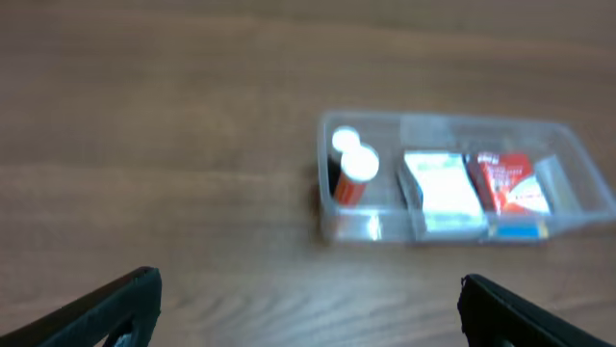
How much farther forward along the gripper's pointing direction is the container at pixel [381, 220] than the fingertips (millimetres)? No need to be exact. Tell me briefly.
198 mm more.

